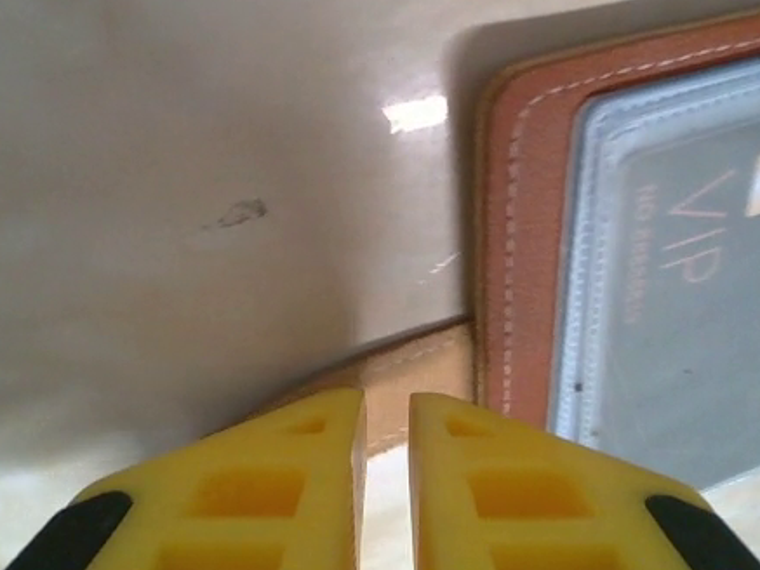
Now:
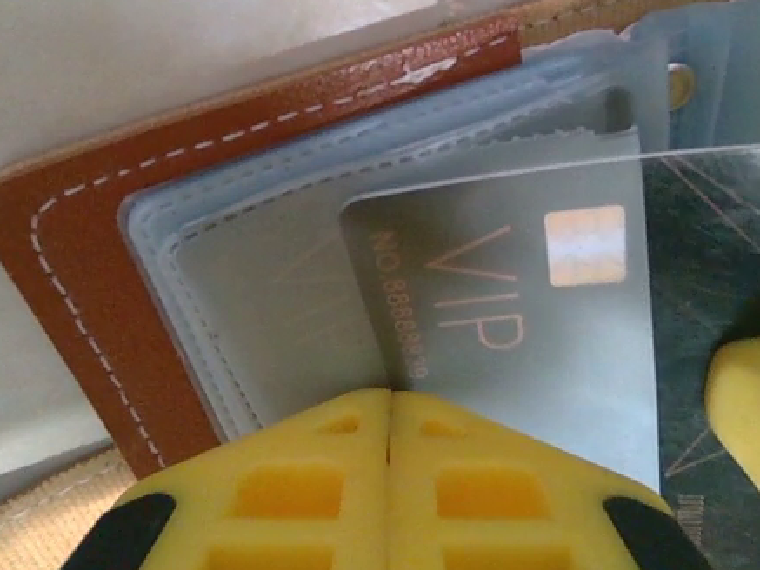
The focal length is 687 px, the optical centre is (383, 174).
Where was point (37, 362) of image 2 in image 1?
[445, 244]
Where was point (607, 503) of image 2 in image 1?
on the gripper
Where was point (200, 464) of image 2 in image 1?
on the gripper
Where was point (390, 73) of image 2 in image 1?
out of view
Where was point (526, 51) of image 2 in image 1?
out of view
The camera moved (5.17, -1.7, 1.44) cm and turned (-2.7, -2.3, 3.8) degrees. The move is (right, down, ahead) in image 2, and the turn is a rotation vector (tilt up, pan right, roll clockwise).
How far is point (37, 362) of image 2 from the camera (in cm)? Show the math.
In image 1: (445, 244)
Lens distortion: small
With the camera's turn undone = (445, 244) rotated by (2.7, 2.3, -3.8) degrees = (476, 207)
Disparity in x = 476 - 37 = 439 px
Pixels from centre = 476 - 383 = 93 px
Depth = (focal length * move right - pixels from centre * move ahead) / disparity = (687 * 5.17 - 93 * 1.44) / 439 = (3551.79 - 133.92) / 439 = 3417.87 / 439 = 7.8 cm
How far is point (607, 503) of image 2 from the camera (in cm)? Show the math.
In image 1: it moves with the camera, so can't triangulate
Depth by eye ~ 6.2 cm
